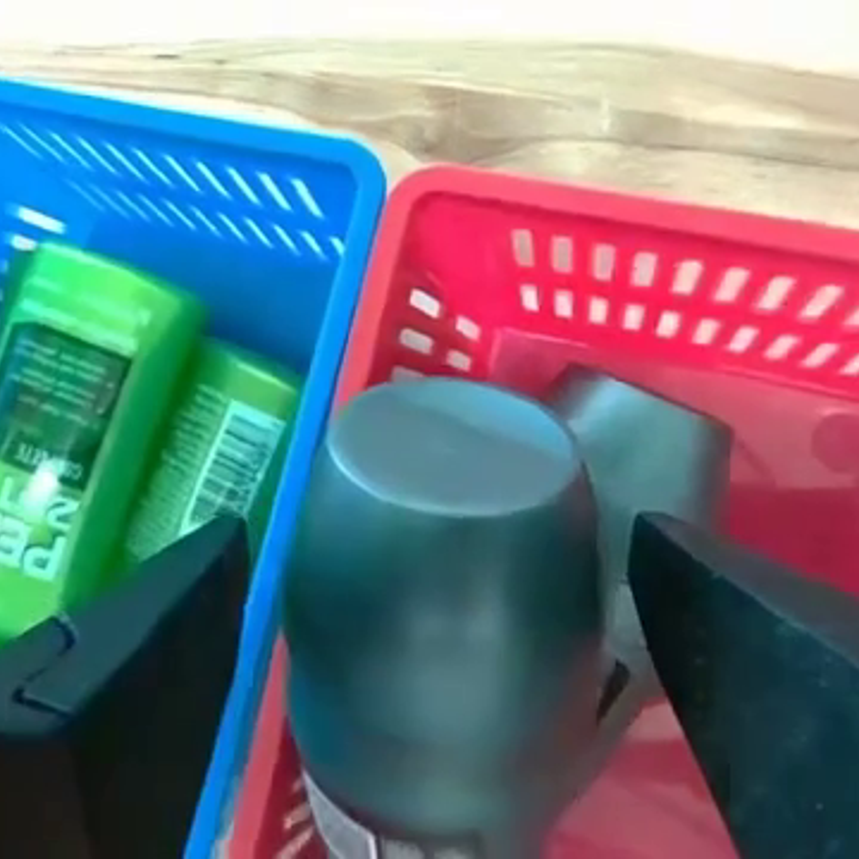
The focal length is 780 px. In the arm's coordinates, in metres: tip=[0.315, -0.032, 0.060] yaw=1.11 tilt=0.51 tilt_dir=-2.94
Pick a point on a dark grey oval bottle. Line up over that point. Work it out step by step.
Dark grey oval bottle: at (442, 607)
Spot straight below the gripper: (458, 558)
Offset right in the picture: about 0.004 m
Offset up in the picture: about -0.002 m
Picture right, in the arm's axes = (cos(yaw), sin(yaw)) = (cos(1.11), sin(1.11)) = (0.445, 0.896)
Picture up, in the arm's axes = (-sin(yaw), cos(yaw)) = (-0.896, 0.445)
Move = offset right * picture right + offset up * picture up = 0.004 * (0.445, 0.896) + (-0.002) * (-0.896, 0.445) = (0.004, 0.003) m
Goal = tip + move = (0.315, -0.032) + (0.004, 0.003) = (0.319, -0.029) m
Length of the move = sqrt(0.004^2 + 0.003^2) = 0.005 m
Lined up before the move (within 0.02 m)? 0.005 < 0.02, so yes
